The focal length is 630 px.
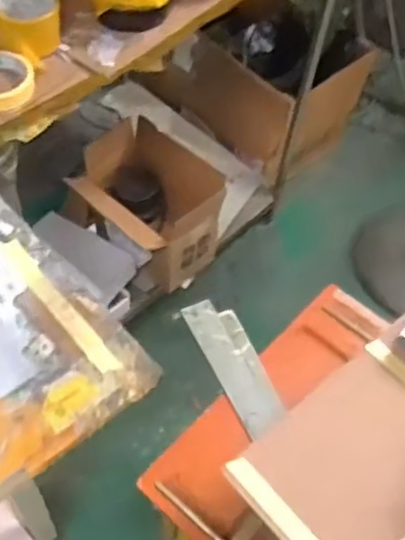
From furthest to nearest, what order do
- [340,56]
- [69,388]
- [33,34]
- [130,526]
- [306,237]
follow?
[306,237] > [340,56] > [130,526] > [33,34] > [69,388]

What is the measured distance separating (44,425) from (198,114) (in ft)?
4.913

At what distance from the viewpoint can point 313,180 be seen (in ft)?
6.231

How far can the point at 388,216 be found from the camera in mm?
1802

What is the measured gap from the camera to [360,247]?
1824 mm

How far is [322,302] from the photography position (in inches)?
41.00

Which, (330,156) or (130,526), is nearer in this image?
(130,526)

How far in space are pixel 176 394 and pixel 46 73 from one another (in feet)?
2.660

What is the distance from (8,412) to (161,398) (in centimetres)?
90.3

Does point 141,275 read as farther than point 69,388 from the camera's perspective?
Yes

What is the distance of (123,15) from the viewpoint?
0.896 meters

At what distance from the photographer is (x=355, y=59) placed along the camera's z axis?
188.3 cm

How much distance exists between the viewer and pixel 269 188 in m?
1.827

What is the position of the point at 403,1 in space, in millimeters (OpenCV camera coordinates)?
(600, -803, 2073)

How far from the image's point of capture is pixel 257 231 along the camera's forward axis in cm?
183.5

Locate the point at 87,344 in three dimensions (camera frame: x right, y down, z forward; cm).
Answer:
(-10.8, 7.1, 58.8)

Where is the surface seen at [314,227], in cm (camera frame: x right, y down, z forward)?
(31.6, -11.6, 186.6)

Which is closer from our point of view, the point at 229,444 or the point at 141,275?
the point at 229,444

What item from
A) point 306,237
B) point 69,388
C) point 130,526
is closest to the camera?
point 69,388

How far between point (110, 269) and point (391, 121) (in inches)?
46.86

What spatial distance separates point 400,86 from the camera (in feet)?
6.901

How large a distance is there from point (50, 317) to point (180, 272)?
2.804 ft

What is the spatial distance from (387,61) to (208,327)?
1449 mm
